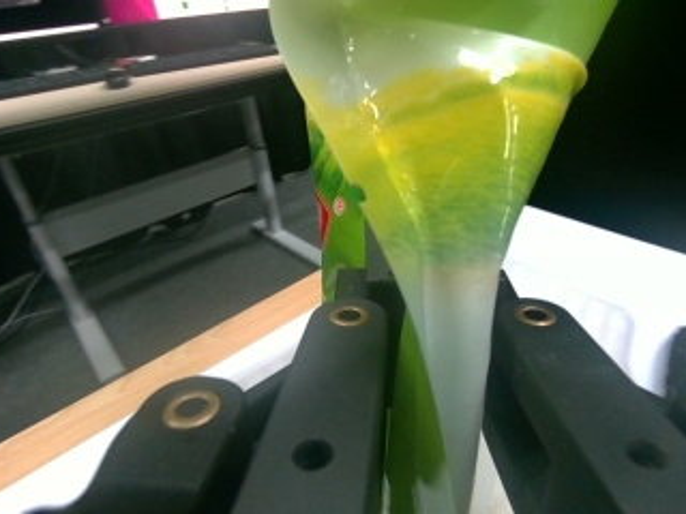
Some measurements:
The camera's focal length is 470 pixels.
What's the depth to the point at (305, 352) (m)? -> 0.070
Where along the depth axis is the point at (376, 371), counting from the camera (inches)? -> 2.6
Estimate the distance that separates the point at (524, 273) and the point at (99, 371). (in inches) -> 50.8
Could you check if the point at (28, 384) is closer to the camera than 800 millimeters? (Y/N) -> N
